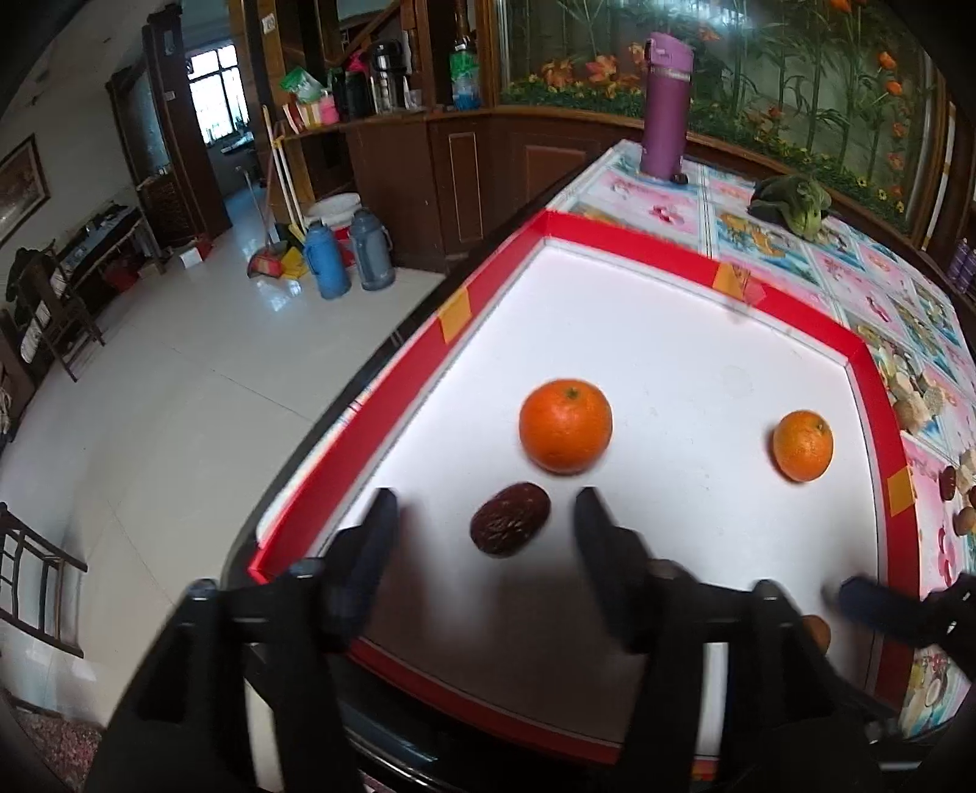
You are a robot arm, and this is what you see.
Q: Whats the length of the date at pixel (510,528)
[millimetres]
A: 29 mm
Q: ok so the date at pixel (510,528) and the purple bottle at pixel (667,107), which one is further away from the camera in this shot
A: the purple bottle
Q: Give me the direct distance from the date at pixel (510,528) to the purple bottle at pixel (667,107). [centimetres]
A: 53.4 cm
